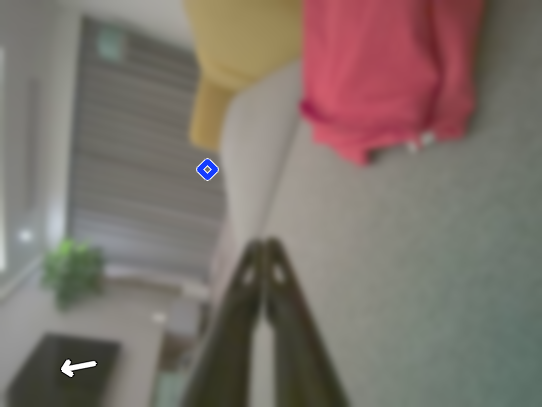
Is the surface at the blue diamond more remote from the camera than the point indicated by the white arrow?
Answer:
Yes.
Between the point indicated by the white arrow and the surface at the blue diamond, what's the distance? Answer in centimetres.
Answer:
Around 267 cm, point to point.
